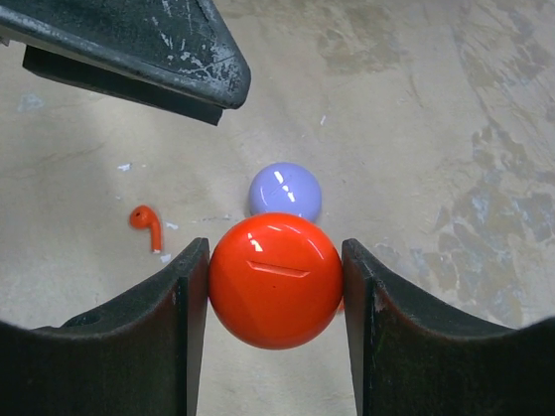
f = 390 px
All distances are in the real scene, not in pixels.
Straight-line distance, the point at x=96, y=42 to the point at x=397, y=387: 10.9 cm.
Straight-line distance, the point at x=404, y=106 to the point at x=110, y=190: 23.7 cm.
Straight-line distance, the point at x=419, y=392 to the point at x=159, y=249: 20.8 cm.
